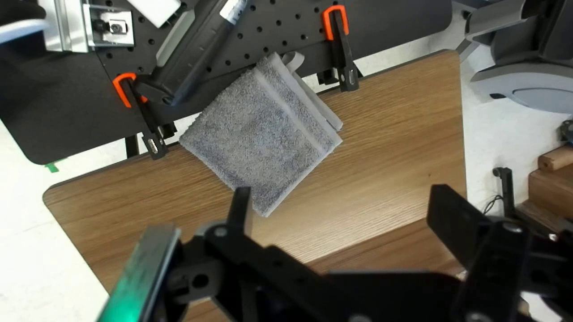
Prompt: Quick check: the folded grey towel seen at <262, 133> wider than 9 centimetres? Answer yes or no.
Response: Yes

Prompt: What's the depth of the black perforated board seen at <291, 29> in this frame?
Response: About 42.1 centimetres

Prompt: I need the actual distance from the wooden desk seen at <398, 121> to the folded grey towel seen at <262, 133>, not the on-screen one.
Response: About 21.6 centimetres

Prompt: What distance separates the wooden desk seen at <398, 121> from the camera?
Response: About 51.2 centimetres

